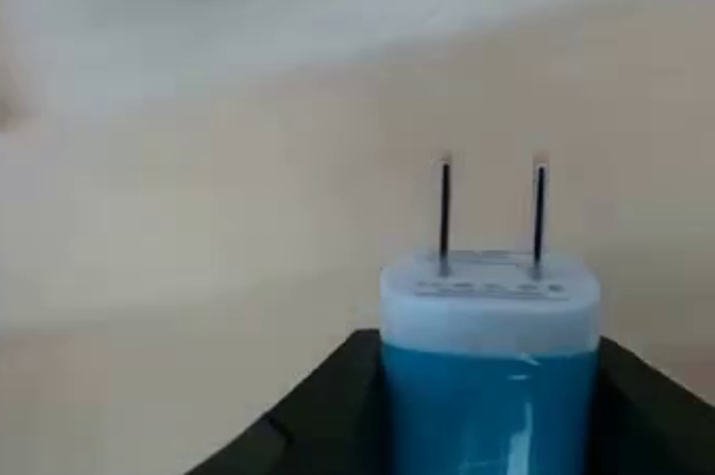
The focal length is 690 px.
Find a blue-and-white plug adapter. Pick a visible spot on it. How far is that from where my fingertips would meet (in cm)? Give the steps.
Where the fingertips would meet: pixel (481, 363), depth ≈ 10.9 cm
Blue-and-white plug adapter: pixel (491, 399), depth ≈ 8.2 cm
Forward = object depth − fingertip depth = 8.2 − 10.9 = -2.7 cm
Right of the fingertips ≈ -0.1 cm
Down from the fingertips ≈ 0.0 cm
Total distance = √(forward² + right² + down²) = √((-2.7)² + (-0.1)² + 0.0²) = 2.7 cm
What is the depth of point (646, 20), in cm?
12.4
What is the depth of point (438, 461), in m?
0.085
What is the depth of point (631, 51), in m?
0.125
